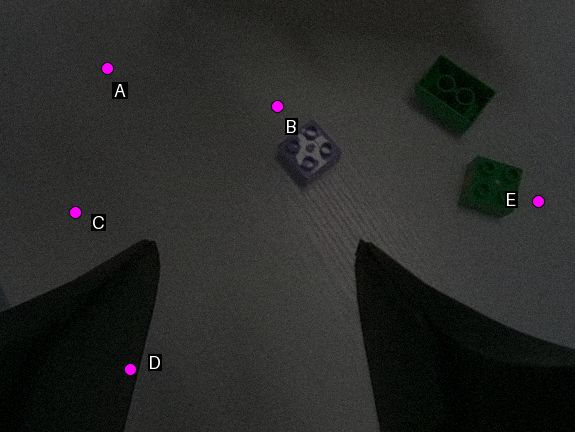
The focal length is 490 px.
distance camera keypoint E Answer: ~34.1 cm
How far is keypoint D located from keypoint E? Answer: ~30.9 cm
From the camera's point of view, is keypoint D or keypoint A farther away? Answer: keypoint A
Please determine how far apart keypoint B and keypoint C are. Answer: ~16.4 cm
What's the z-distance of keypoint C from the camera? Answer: ~33.9 cm
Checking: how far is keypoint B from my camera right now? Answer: ~35.6 cm
